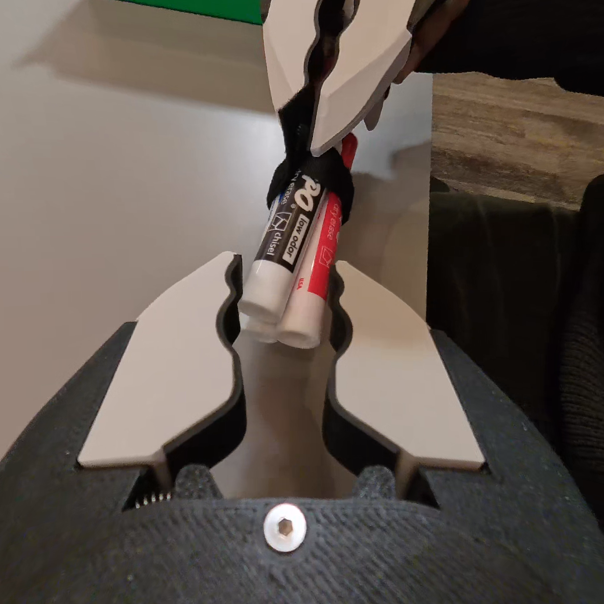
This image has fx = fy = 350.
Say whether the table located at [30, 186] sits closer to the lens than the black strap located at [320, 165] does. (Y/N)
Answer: N
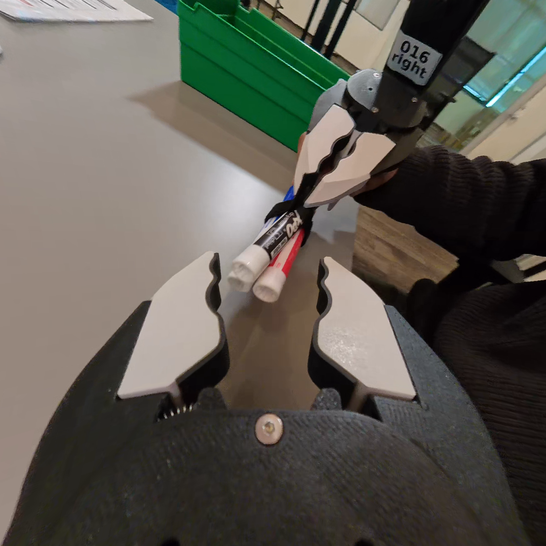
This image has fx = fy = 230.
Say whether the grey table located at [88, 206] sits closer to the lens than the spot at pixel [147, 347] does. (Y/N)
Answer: N
